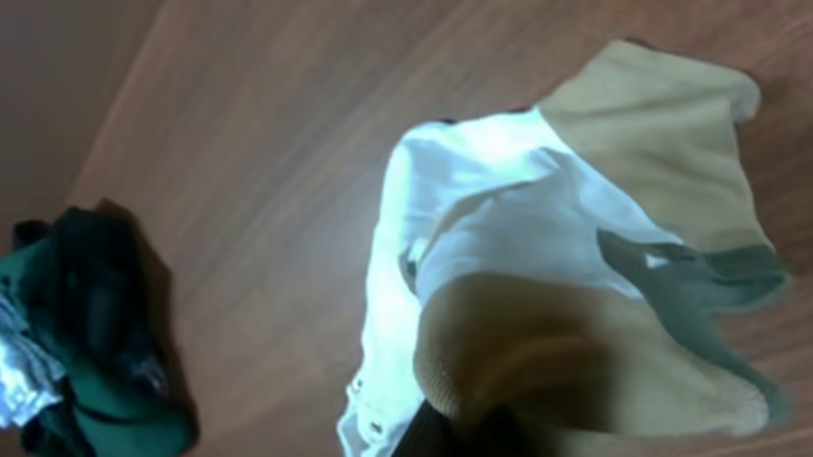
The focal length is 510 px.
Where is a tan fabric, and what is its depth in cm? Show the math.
Pixel: (647, 111)
Edges: (633, 196), (741, 74)
Span in pixels = sqrt((741 - 633)**2 + (196 - 74)**2) = 163 px
True span ~ 6.9 cm
Depth = focal length * true span / span in pixels = 510 * 6.9 / 163 = 21.6 cm
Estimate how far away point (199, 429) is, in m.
0.546
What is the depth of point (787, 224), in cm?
21.4
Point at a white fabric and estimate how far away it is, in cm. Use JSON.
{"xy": [21, 373], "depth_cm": 49.1}
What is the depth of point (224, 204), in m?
0.458
